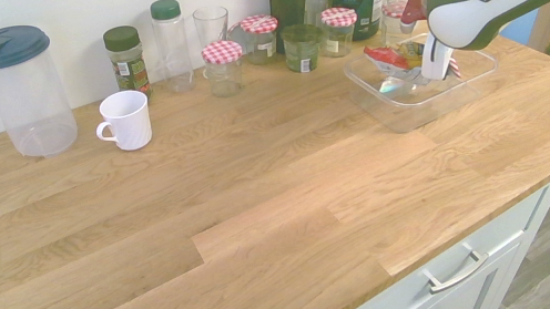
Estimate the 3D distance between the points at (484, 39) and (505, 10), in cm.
5.3
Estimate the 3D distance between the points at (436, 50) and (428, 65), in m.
0.038
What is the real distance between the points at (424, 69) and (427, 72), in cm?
0.8
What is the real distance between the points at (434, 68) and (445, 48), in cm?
4.0
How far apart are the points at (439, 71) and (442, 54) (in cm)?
3.4
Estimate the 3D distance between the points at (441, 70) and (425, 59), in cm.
3.2
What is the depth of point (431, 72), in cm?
70.5
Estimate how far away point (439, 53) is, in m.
0.673
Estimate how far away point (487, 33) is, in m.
0.518
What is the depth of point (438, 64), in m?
0.687
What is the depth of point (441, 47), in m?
0.669
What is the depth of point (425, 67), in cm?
70.3
